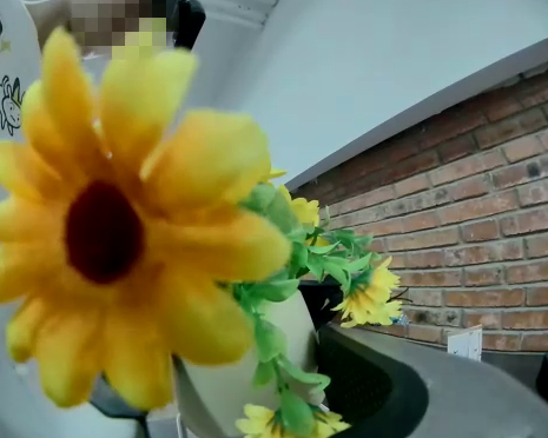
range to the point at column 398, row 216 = 0.549 meters
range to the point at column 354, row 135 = 0.548 meters
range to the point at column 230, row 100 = 1.540 meters
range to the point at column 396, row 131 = 0.499 meters
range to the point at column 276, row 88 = 0.914 meters
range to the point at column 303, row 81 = 0.734 meters
